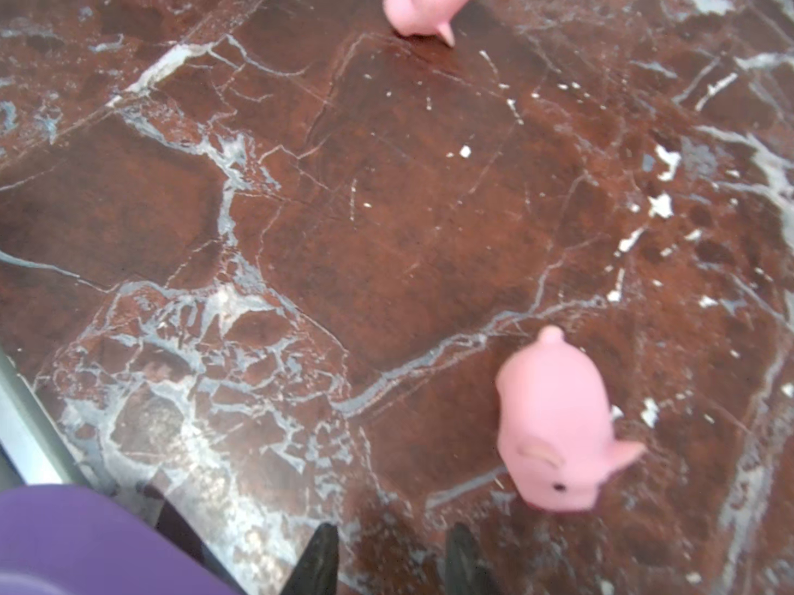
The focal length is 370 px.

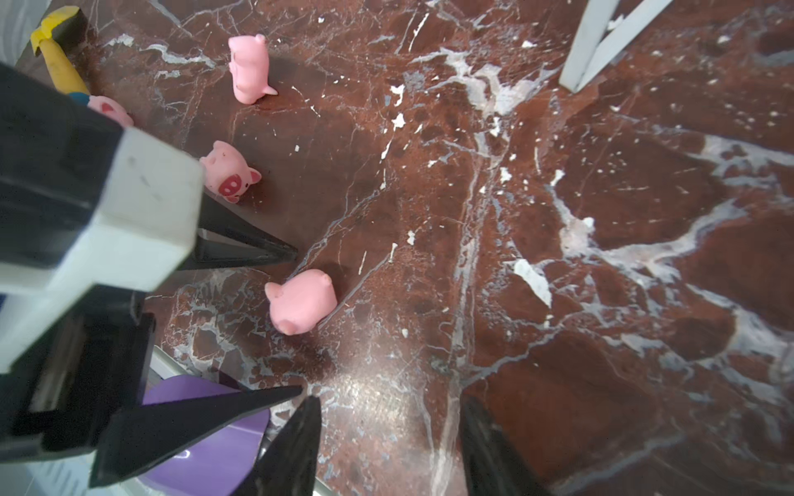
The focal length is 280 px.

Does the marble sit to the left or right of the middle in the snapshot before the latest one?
Left.
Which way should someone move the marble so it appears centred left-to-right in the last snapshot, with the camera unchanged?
Left.
